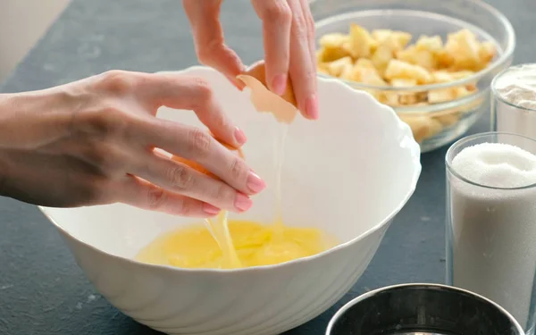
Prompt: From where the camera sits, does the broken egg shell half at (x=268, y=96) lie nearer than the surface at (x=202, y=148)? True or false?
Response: false

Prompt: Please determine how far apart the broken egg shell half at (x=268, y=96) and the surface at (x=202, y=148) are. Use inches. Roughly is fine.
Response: 5 inches

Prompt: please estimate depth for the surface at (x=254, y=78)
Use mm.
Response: 684 millimeters

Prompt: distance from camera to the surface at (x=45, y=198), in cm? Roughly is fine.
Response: 60 centimeters

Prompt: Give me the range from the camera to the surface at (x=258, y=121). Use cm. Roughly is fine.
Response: 78 centimeters

